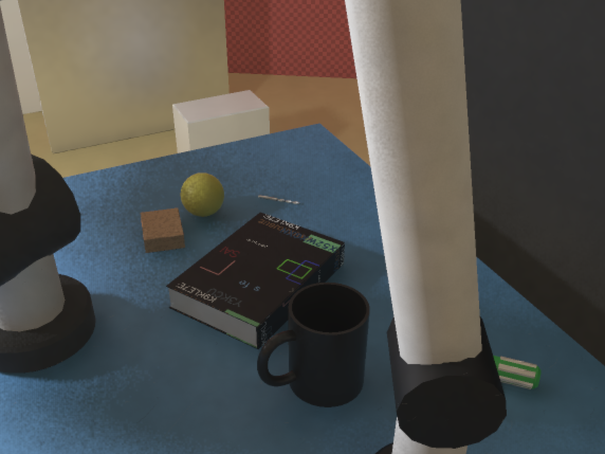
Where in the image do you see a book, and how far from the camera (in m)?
(255, 277), 0.755 m

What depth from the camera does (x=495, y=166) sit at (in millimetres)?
965

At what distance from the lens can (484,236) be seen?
1022 mm

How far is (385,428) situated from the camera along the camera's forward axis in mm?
623

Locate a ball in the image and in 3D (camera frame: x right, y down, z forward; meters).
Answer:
(202,195), at (-0.126, -0.040, 0.877)

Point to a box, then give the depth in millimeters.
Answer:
(162, 230), 850 millimeters

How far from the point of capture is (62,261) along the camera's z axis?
828 mm

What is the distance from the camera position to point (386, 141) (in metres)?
0.352

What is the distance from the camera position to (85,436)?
24.01 inches

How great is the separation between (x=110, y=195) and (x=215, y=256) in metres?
0.250

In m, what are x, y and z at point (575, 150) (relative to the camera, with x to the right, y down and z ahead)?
(0.319, -0.089, 0.827)

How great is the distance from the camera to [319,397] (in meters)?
0.636

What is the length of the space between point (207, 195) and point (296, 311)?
0.934ft

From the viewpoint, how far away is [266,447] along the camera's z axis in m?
0.603

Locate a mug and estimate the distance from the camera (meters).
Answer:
[319,355], 0.607 meters

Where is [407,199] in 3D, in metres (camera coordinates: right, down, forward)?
(0.055, -0.014, 0.366)
